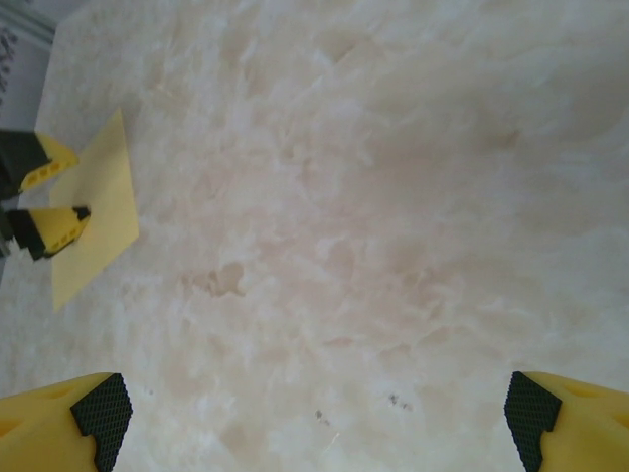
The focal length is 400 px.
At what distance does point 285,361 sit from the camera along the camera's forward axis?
0.871 ft

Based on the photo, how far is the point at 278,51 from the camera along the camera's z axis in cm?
33.2

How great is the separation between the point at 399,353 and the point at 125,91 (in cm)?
45.7

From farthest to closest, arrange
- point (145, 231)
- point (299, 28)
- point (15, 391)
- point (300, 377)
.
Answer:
1. point (15, 391)
2. point (145, 231)
3. point (299, 28)
4. point (300, 377)

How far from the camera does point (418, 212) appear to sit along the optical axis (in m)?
0.231

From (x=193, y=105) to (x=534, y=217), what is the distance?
32.4 centimetres

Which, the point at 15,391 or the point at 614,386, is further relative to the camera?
the point at 15,391

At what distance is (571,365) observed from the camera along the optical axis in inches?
6.85

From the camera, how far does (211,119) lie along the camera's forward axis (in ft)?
1.208

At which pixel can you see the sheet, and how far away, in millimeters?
[95,212], 470 millimeters

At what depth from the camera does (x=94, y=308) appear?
0.428 m

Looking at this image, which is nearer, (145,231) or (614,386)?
(614,386)

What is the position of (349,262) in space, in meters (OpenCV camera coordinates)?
(0.022, 0.017, 0.252)

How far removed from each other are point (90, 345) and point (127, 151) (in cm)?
21.8

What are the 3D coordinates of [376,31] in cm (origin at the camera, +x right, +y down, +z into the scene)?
(4.3, -14.2, 27.6)

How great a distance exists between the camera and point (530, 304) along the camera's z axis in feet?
0.617

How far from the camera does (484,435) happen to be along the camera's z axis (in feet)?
0.616

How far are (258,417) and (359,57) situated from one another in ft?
0.855
